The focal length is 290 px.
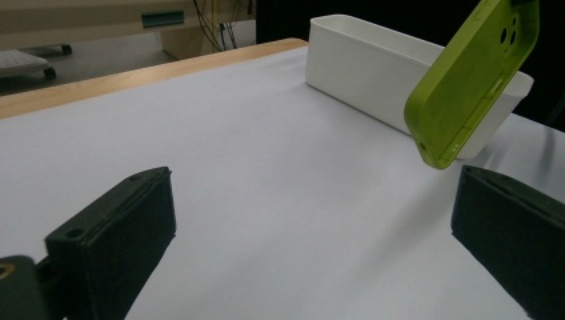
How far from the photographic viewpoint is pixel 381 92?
377 millimetres

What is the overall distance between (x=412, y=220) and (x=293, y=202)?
0.367 feet

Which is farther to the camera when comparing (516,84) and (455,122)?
(516,84)

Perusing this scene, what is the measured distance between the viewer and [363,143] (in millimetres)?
356

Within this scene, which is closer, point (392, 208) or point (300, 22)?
point (392, 208)

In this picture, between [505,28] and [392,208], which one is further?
[392,208]

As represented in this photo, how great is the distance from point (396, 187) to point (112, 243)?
286 mm

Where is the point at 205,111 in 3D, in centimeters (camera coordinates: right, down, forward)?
(-9.8, -6.2, 36.7)

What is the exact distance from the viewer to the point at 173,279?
0.198 metres

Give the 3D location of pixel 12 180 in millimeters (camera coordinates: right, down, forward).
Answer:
(-230, 18, 244)

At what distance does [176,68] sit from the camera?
1.623 ft

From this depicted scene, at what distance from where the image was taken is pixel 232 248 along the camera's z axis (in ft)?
0.728

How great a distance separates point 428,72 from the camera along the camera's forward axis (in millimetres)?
191

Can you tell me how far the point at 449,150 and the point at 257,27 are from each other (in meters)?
1.479

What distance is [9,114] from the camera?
1.119 feet

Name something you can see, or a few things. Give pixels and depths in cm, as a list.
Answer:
- phone case (477,80): 21.3 cm
- white bin (372,66): 36.8 cm

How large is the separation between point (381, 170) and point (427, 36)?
2.745ft

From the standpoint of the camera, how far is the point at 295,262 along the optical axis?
0.220 meters
